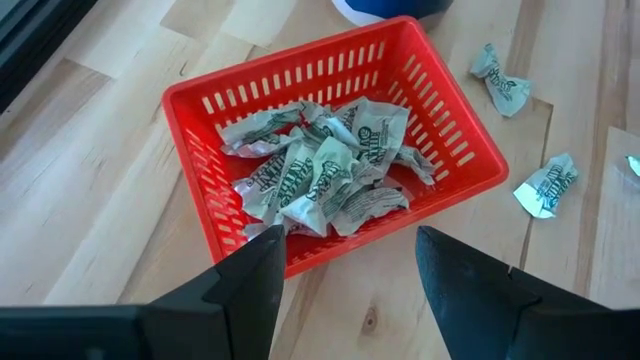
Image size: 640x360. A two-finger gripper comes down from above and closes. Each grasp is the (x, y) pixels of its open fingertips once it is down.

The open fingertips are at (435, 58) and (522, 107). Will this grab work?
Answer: No

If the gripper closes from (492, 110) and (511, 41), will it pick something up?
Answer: No

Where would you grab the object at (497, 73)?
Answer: [[456, 47], [543, 116]]

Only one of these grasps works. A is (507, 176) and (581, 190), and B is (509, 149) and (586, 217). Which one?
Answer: B

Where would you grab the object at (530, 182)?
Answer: [[520, 160], [571, 206]]

